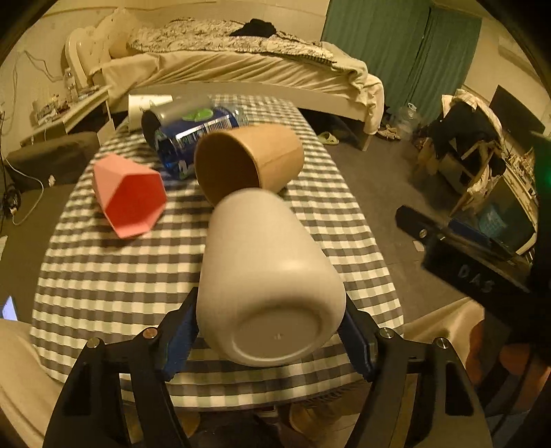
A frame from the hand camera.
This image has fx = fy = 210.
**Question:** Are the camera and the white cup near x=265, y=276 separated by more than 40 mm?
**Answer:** Yes

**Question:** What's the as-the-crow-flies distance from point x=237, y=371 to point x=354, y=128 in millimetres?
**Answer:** 1834 mm

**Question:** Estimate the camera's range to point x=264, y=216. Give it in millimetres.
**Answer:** 114 mm

